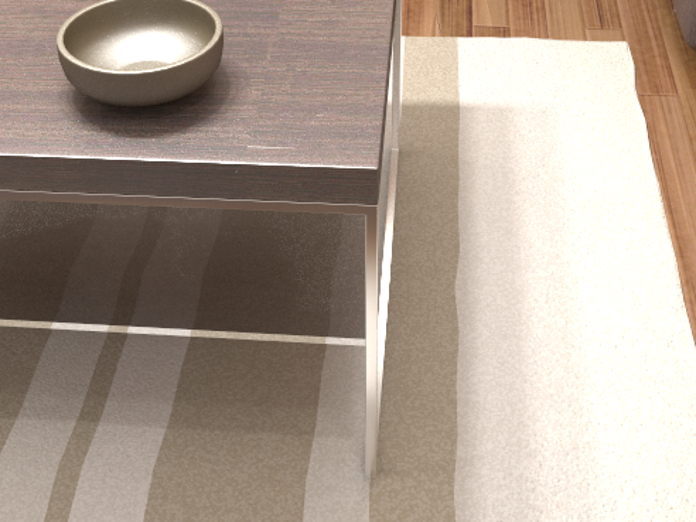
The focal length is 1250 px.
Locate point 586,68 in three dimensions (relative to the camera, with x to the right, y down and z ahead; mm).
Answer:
(520, -421, 2754)

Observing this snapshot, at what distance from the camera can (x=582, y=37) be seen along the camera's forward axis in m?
2.88

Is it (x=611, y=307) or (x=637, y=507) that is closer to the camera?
(x=637, y=507)

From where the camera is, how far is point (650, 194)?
2400 millimetres

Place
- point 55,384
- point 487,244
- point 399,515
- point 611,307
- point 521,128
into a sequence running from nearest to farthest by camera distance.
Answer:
1. point 399,515
2. point 55,384
3. point 611,307
4. point 487,244
5. point 521,128

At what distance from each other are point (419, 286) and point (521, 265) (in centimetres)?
19

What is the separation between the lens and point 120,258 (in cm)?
184

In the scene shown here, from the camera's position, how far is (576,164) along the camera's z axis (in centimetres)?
248

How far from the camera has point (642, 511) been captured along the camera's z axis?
5.97 ft

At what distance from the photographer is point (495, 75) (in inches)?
108

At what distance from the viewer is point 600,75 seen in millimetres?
2729

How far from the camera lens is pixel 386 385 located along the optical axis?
201cm

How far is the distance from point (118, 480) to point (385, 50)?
0.74 metres

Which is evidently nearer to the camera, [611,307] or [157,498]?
[157,498]

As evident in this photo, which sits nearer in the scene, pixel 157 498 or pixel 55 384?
pixel 157 498

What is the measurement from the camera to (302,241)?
6.14 ft

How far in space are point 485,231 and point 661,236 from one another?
1.02 feet

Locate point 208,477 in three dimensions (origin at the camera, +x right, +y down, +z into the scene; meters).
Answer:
(-0.21, 0.32, 1.87)

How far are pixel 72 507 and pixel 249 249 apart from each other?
0.45 metres

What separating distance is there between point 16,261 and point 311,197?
537 mm

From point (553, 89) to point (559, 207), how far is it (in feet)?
1.38

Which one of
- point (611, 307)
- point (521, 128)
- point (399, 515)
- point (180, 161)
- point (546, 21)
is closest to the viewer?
point (180, 161)

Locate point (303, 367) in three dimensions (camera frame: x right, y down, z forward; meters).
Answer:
(-0.07, 0.17, 2.04)
